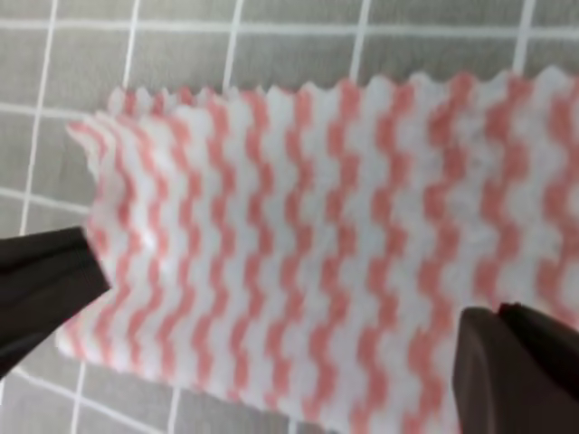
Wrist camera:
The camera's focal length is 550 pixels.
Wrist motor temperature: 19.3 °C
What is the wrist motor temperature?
The wrist motor temperature is 19.3 °C.

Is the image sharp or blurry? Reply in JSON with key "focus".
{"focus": "blurry"}

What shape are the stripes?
The stripes are wavy, with a zigzag look.

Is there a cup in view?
No, there isn't.

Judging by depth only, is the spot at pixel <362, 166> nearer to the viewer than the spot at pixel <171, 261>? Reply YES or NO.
YES

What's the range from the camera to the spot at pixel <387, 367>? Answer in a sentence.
The camera sees the spot at pixel <387, 367> at a depth of 6.6 inches.

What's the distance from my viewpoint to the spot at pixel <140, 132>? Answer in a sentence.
In this image, the depth of the spot at pixel <140, 132> is roughly 8.3 inches.

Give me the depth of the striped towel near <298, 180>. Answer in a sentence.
From the lens, the striped towel near <298, 180> is about 7.1 inches away.

